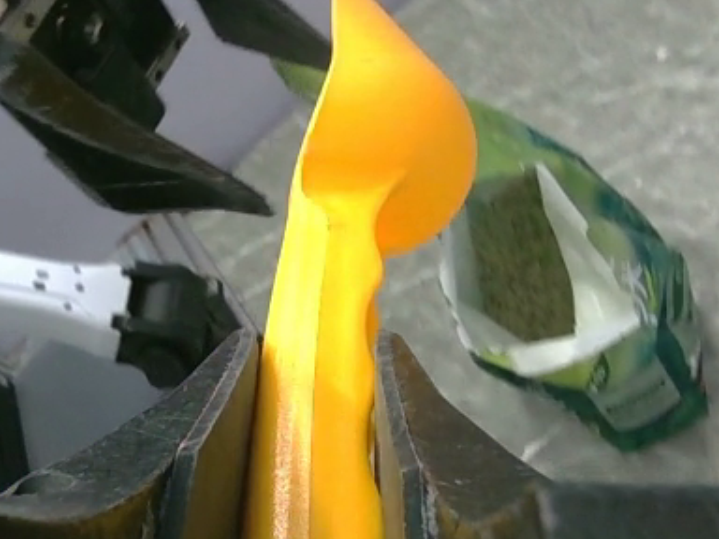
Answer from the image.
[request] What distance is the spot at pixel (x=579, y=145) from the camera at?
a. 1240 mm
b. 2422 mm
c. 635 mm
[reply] c. 635 mm
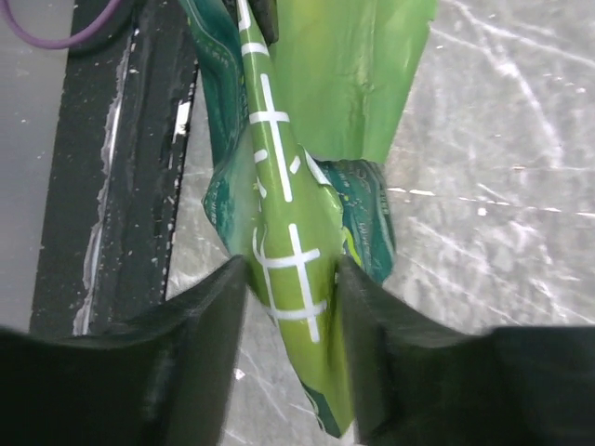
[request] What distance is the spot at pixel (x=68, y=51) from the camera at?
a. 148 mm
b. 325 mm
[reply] b. 325 mm
